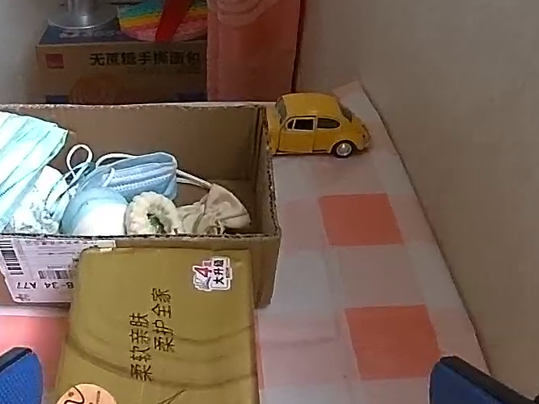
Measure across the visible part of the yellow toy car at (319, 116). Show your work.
Real span ~ 5.2 cm
Endpoints: (318, 153), (321, 93)
Apparent span = sqrt((321 - 318)**2 + (153 - 93)**2) = 60 px
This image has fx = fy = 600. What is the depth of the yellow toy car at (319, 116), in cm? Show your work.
Distance = focal length * real span / apparent span = 600 * 5.2 / 60 = 52.0 cm
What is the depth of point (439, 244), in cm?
43.1
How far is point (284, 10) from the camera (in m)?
0.89
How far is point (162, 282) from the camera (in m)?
0.31
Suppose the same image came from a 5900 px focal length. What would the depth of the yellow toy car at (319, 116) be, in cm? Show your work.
Distance = focal length * real span / apparent span = 5900 * 5.2 / 60 = 511.3 cm
